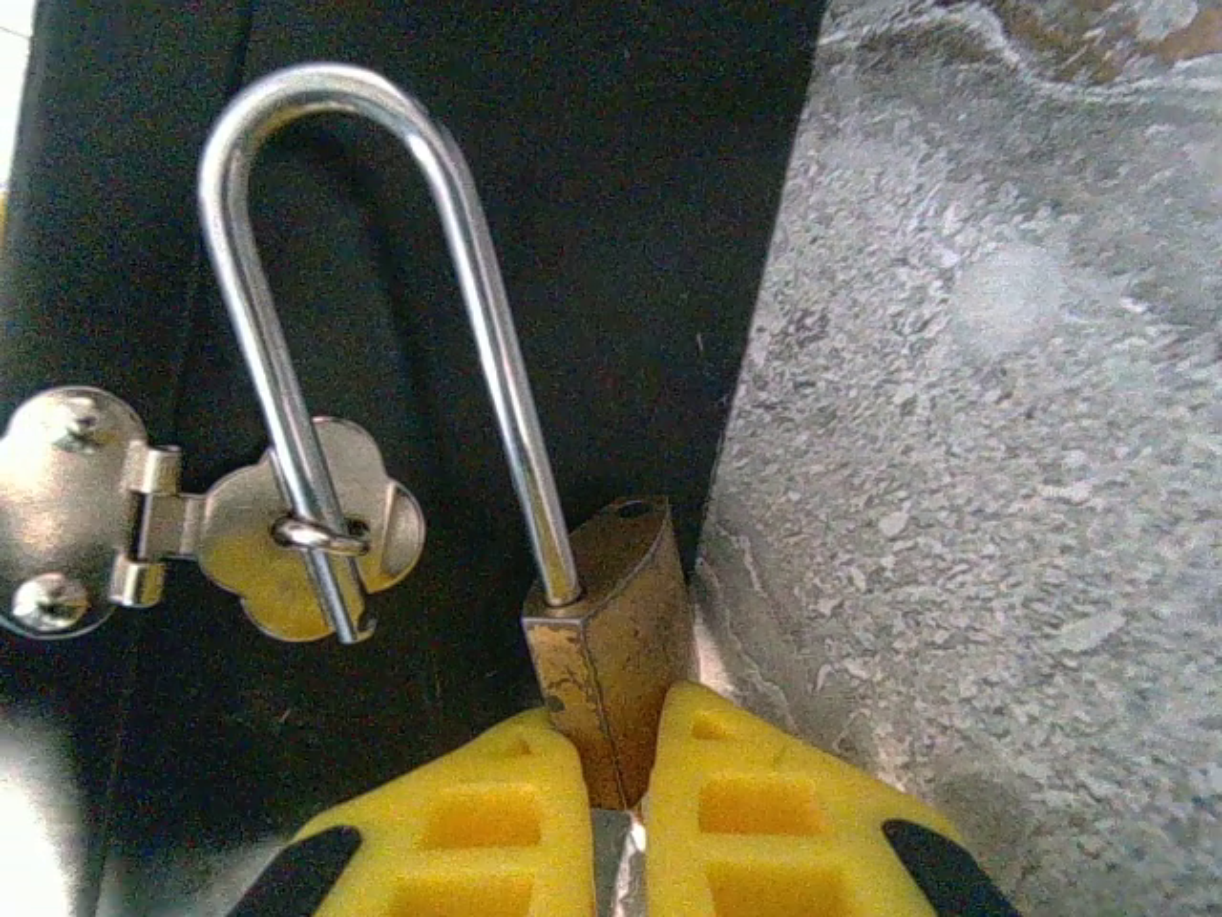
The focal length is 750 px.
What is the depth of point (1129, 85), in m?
0.072
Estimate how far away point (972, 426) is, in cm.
8.1
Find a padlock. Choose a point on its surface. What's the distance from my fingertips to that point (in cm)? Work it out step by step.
Where the fingertips would meet: pixel (622, 741), depth ≈ 9.4 cm
Padlock: pixel (608, 650), depth ≈ 8.0 cm
Ahead = object depth - fingertip depth = 8.0 - 9.4 = -1.4 cm
Right of the fingertips ≈ -0.2 cm
Down from the fingertips ≈ -1.5 cm
Total distance = √(ahead² + right² + down²) = √((-1.4)² + (-0.2)² + (-1.5)²) = 2.1 cm
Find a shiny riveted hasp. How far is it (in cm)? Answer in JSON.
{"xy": [115, 514], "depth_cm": 7.4}
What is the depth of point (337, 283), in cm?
8.4
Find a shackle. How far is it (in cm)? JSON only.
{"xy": [337, 86], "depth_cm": 6.8}
